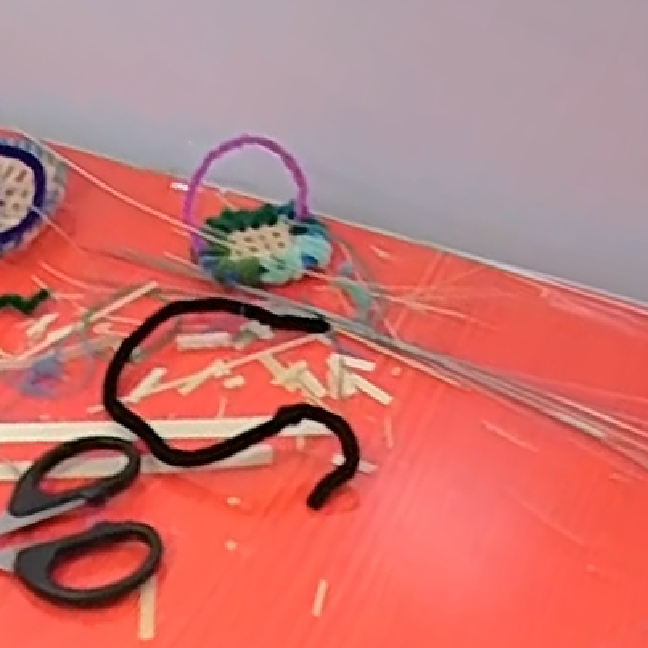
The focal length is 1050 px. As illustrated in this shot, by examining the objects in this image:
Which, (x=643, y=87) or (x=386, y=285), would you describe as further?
(x=386, y=285)

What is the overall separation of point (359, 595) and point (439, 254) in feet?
0.655

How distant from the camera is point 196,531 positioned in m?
0.403

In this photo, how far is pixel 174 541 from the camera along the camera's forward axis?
15.61 inches

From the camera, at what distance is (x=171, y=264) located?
525 mm

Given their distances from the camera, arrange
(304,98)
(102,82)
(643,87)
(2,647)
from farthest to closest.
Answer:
1. (102,82)
2. (304,98)
3. (643,87)
4. (2,647)

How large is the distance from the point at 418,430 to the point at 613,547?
0.282ft

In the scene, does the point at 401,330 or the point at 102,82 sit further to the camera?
the point at 102,82

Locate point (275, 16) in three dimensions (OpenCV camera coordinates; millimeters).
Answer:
(-24, -156, 521)

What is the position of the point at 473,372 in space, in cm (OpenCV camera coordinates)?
(6.5, 2.0, 46.7)

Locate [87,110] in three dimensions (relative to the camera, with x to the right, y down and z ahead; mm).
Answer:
(-156, -141, 676)

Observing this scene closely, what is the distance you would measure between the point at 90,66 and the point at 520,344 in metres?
0.324

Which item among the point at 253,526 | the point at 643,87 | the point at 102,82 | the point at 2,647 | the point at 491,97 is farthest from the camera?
the point at 102,82

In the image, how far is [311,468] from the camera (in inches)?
16.97

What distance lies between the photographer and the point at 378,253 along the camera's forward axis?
53.4 cm

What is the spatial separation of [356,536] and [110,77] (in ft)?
1.185

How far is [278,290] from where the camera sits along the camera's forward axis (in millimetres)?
505

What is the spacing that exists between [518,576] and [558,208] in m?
0.244

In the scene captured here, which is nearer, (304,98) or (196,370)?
(196,370)

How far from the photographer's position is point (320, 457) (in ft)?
1.421

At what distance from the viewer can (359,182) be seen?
1.986ft

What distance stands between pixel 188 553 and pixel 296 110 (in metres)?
0.278

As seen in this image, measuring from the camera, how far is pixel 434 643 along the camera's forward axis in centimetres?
36.8
